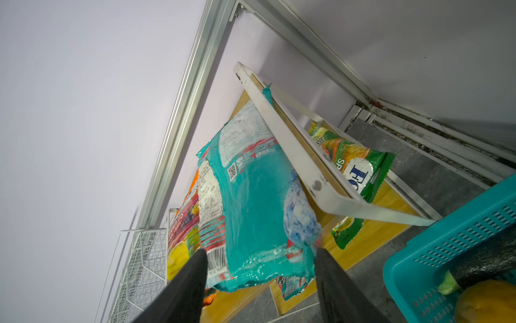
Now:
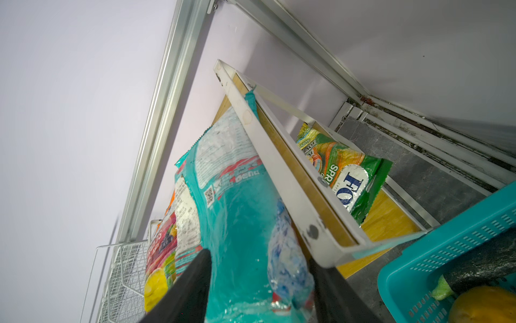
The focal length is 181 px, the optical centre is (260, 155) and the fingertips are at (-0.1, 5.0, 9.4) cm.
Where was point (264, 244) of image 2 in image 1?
[281, 202]
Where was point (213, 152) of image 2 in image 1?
[235, 136]
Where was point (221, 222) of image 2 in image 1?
[243, 190]
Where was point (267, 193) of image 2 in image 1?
[283, 165]
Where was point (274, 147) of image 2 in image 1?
[288, 129]
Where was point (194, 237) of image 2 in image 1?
[216, 210]
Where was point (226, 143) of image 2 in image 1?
[247, 128]
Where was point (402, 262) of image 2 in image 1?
[407, 253]
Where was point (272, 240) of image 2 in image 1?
[287, 198]
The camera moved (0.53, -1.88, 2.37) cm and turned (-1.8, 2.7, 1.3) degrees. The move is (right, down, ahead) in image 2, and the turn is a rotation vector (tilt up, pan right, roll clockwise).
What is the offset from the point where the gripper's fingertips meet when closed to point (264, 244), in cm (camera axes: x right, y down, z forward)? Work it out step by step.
In image 1: (281, 202)
Lens distortion: small
Corrected for the turn = (281, 202) rotated by (1.8, -2.7, -1.3) degrees = (273, 195)
Parallax in y = 195 − 244 = -49 px
Pixels from centre = 195 − 155 = 40 px
Depth = (focal length × move down − pixels from centre × move ahead) ÷ parallax = (181 × (-1.88) − 40 × 2.37) ÷ (-49) = (-340.28 − 94.8) ÷ (-49) = -435.08 ÷ (-49) = 8.9 cm
Right of the camera ≈ 0.2 cm
Down from the camera ≈ 4.1 cm
From the fingertips = (right, down, depth) − fingertips = (0.2, 4.1, 8.9) − (-0.1, 5.0, 9.4) = (0.3, -0.9, -0.5) cm
Between the fingers? maybe
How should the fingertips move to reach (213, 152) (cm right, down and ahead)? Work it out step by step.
In image 1: (235, 136)
Lens distortion: small
Corrected for the turn = (235, 136) rotated by (1.8, -2.7, -1.3) degrees = (226, 131)
Parallax in y = 131 − 152 = -21 px
Pixels from centre = 131 − 155 = -24 px
Depth = (focal length × move down − pixels from centre × move ahead) ÷ parallax = (181 × (-1.88) − (-24) × 2.37) ÷ (-21) = (-340.28 − (-56.88)) ÷ (-21) = -283.4 ÷ (-21) = 13.5 cm
Right of the camera = (x − centre x) × depth ÷ focal length = (213 − 260) × 13.5 ÷ 181 = -3.5 cm
Down from the camera = (y − centre y) × depth ÷ focal length = (152 − 155) × 13.5 ÷ 181 = -0.2 cm
From the fingertips = (right, down, depth) − fingertips = (-3.5, -0.2, 13.5) − (-0.1, 5.0, 9.4) = (-3.4, -5.2, 4.1) cm
Between the fingers? no
